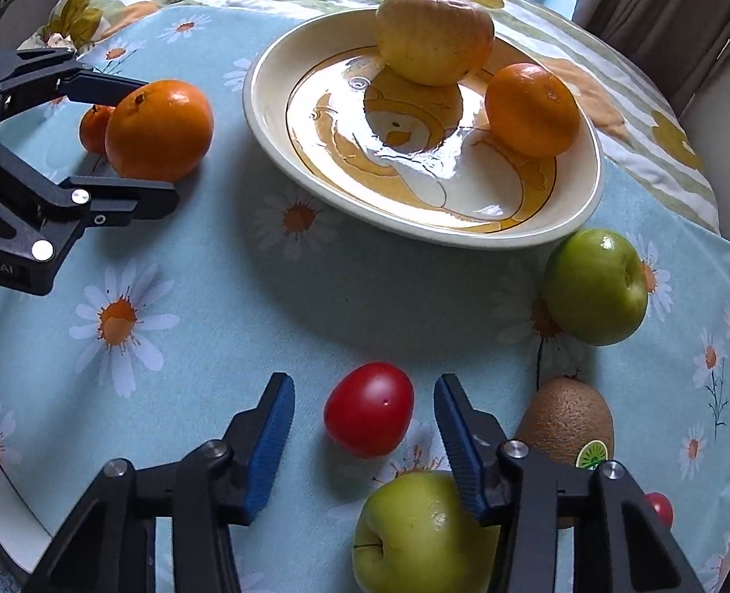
Work out how far the green apple at <596, 285> is from the kiwi at <567, 420>.
(a) 1 in
(b) 4 in
(c) 2 in
=> c
Straight-line distance, the red tomato at <369, 409> to the yellow-green apple at <419, 542>?
(a) 2 in
(b) 4 in
(c) 3 in
=> a
What's the range from the camera to the pale yellow apple at <434, 45>?
(a) 19 in
(b) 6 in
(c) 10 in
=> b
distance camera the red tomato at <369, 409>
(a) 6 in
(b) 4 in
=> b
What distance is the green apple at <596, 285> from the camera at?
(a) 10 in
(b) 4 in
(c) 21 in
(d) 45 in
=> b
Between the mandarin at <531, 110> and the kiwi at <567, 420>, which is nearer the lens?
(a) the mandarin
(b) the kiwi
=> b
what depth is the yellow-green apple at <419, 542> at
(a) 4 in
(b) 6 in
(c) 3 in
(d) 2 in
=> c
